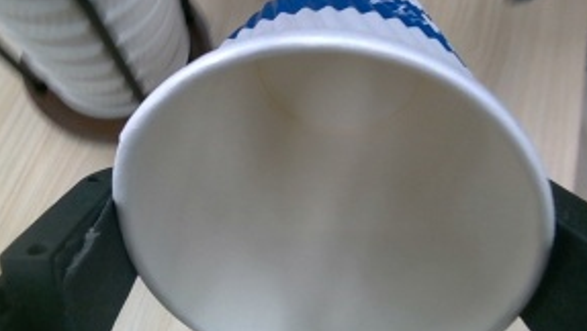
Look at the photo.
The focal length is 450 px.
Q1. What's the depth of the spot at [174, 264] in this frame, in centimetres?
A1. 9.2

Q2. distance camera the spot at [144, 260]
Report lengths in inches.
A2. 3.4

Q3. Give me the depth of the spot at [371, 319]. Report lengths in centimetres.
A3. 10.0

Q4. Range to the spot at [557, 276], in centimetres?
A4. 7.7

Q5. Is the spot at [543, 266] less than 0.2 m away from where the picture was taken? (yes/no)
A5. yes

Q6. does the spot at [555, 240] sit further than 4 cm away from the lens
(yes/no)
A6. yes

